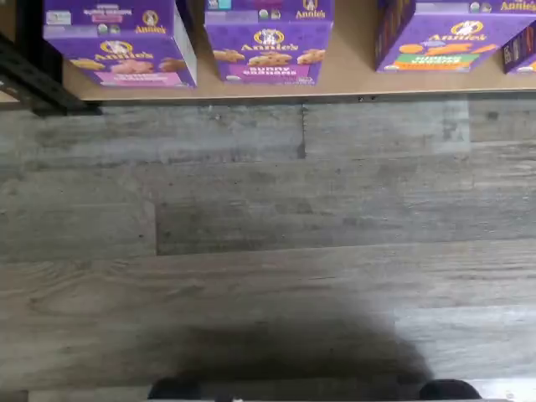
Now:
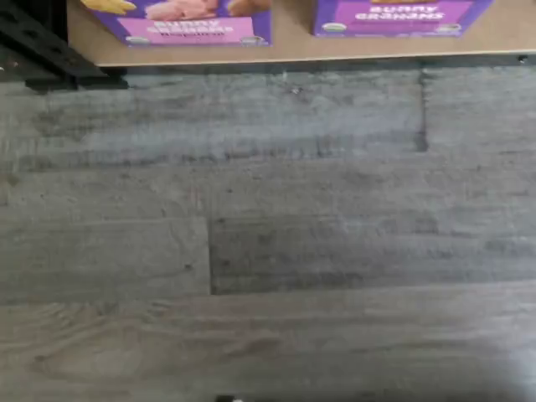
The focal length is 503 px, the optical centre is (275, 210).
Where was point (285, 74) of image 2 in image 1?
[210, 106]
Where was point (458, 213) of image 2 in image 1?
[325, 200]
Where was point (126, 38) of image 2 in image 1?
[101, 83]
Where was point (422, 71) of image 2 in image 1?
[302, 106]
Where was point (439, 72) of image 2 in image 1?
[313, 107]
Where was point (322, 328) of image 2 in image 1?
[233, 278]
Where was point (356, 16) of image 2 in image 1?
[243, 72]
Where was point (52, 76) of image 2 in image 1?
[50, 106]
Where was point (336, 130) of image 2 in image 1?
[244, 144]
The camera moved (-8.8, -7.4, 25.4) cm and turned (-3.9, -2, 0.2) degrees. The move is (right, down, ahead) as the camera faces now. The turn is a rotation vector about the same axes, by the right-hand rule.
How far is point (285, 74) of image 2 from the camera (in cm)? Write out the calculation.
In image 1: (210, 106)
Lens distortion: small
Corrected for the turn = (210, 106) rotated by (3.9, 2, -0.2) degrees = (226, 70)
Disparity in x = 226 - 285 = -59 px
Pixels from centre = 226 - 275 = -49 px
Depth = (focal length · move right - pixels from centre · move ahead) / disparity = (503 · (-8.8) - (-49) · 25.4) / (-59) = (-4426.4 - (-1244.6)) / (-59) = -3181.8 / (-59) = 53.9 cm
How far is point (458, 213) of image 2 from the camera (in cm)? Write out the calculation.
In image 1: (325, 200)
Lens distortion: small
Corrected for the turn = (325, 200) rotated by (3.9, 2, -0.2) degrees = (343, 165)
Disparity in x = 343 - 458 = -115 px
Pixels from centre = 343 - 275 = 68 px
Depth = (focal length · move right - pixels from centre · move ahead) / disparity = (503 · (-8.8) - 68 · 25.4) / (-115) = (-4426.4 - 1727.2) / (-115) = -6153.6 / (-115) = 53.5 cm
